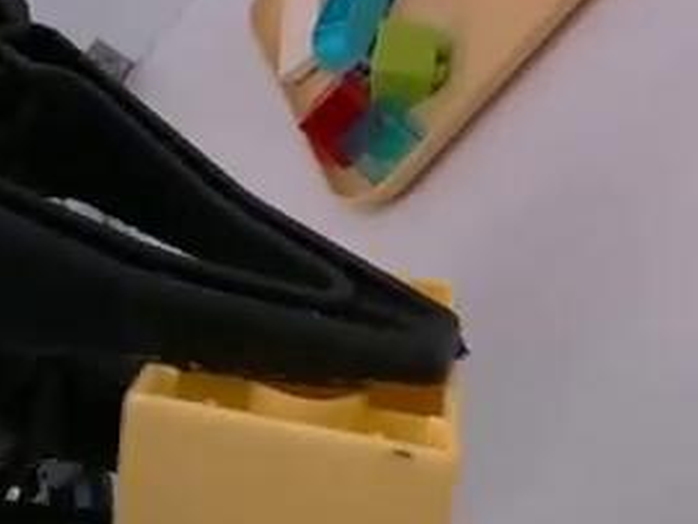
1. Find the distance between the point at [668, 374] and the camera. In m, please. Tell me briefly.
Maybe 0.334 m.
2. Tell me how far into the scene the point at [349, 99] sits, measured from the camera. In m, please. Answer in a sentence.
I'd say 0.504 m.
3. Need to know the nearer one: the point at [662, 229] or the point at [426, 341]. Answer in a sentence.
The point at [426, 341] is closer.
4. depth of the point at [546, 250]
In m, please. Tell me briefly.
Looks like 0.395 m.
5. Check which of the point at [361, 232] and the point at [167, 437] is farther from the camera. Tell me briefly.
The point at [361, 232], I'd say.
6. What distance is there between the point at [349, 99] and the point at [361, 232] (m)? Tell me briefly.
Best guess: 0.069 m.
